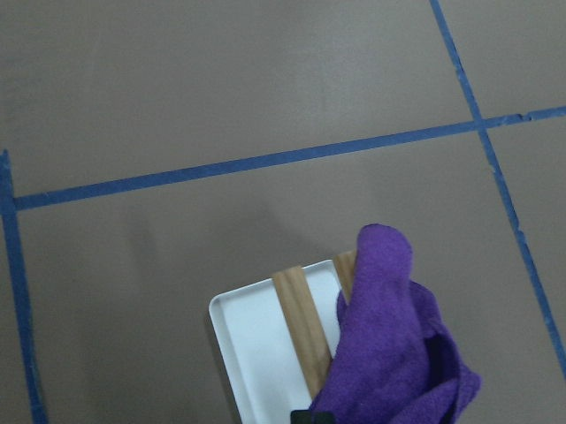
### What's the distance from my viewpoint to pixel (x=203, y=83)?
about 0.343 m

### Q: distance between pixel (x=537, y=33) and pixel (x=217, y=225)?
about 0.390 m

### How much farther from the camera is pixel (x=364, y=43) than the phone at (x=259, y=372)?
no phone visible

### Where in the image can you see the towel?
(x=389, y=353)

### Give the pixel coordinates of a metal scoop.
can't see any metal scoop

